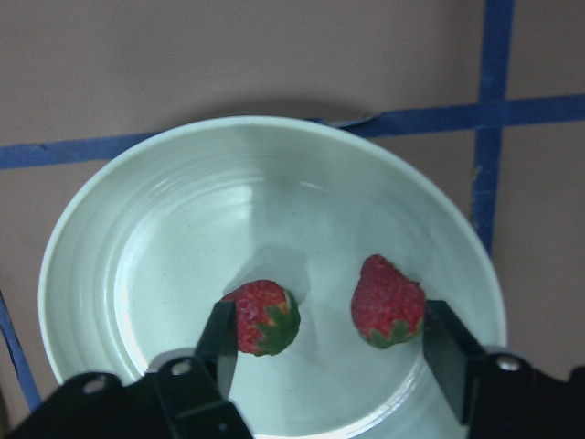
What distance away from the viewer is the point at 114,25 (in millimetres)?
166

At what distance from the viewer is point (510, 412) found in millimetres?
82

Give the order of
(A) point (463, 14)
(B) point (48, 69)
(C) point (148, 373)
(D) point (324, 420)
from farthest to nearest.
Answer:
(D) point (324, 420), (B) point (48, 69), (A) point (463, 14), (C) point (148, 373)

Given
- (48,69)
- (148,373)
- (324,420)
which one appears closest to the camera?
(148,373)

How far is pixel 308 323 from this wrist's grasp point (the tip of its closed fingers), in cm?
3.8

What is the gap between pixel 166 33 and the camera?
0.540ft

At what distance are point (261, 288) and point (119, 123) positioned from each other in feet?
0.300

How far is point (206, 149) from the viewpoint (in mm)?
160

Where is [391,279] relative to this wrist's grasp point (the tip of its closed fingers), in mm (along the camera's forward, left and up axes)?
(9, -25, 15)

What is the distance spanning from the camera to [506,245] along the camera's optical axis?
178mm

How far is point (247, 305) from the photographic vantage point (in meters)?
0.177

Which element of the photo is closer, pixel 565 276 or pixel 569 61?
pixel 569 61

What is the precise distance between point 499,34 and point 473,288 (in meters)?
0.094

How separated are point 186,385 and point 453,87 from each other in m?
0.136

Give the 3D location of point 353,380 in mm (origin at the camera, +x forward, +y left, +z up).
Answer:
(202, -25, -77)

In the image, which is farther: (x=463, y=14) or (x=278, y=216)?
(x=278, y=216)

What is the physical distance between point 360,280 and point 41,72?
157 millimetres

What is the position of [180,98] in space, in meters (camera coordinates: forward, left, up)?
(0.173, 0.048, 0.048)

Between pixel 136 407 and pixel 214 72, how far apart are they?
0.122 metres

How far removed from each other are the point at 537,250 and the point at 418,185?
0.068 m

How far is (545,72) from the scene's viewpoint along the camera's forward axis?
0.506ft

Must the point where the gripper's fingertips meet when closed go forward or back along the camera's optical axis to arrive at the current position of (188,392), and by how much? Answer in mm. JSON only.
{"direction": "back", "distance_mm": 63}

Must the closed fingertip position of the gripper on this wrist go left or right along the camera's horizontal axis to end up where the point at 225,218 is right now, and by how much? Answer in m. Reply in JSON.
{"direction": "left", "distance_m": 0.043}

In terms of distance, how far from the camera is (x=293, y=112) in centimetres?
16.9

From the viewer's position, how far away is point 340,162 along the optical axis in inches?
6.10

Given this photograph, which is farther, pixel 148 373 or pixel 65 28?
pixel 65 28

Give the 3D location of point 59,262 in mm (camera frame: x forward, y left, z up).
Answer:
(177, 100, -19)
